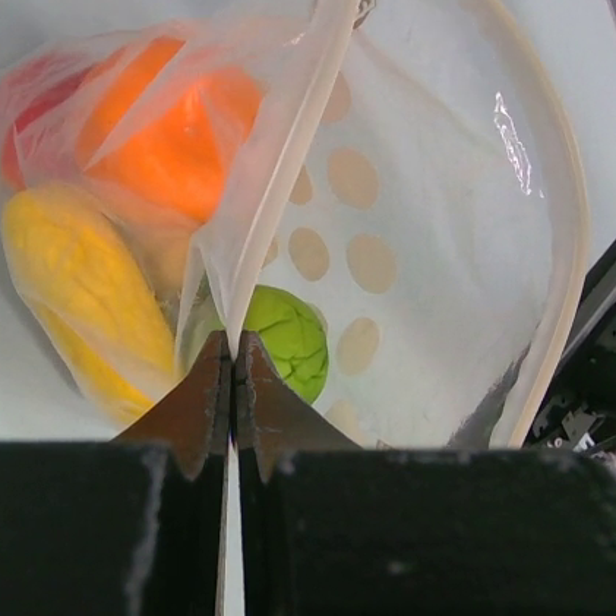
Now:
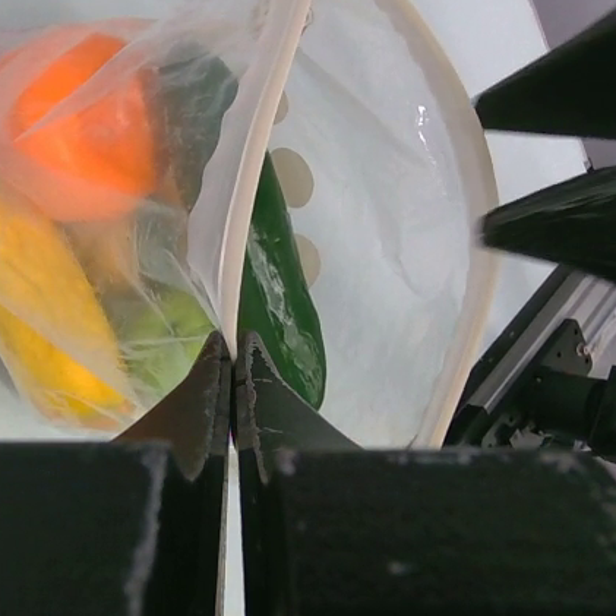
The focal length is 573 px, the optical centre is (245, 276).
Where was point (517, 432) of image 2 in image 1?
[569, 414]
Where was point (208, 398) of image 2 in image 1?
on the gripper
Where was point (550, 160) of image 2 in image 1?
[614, 134]
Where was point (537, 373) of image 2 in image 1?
[592, 354]
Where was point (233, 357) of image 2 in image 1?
on the gripper
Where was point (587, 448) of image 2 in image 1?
out of view
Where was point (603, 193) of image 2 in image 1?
moved
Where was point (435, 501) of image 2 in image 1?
on the gripper
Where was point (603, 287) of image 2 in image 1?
out of view
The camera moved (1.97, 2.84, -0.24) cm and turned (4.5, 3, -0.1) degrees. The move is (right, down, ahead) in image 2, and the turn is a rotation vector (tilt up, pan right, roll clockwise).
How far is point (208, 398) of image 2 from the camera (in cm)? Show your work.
Same point in image 1: it moves with the camera, so can't triangulate
Depth ≈ 9.9 cm
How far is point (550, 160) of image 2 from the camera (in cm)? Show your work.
Same point in image 1: (614, 134)
Lens distortion: small
Corrected for the turn = (614, 134) rotated by (-4.5, -3, 0.1) degrees = (568, 185)
Disparity in y = 185 − 160 = 25 px
Pixels from centre = 185 − 276 = -91 px
Depth = (focal length × move down − pixels from centre × move ahead) / disparity = (573 × 2.84 − (-91) × (-0.24)) / 25 = (1627.32 − 21.84) / 25 = 1605.48 / 25 = 64.2 cm
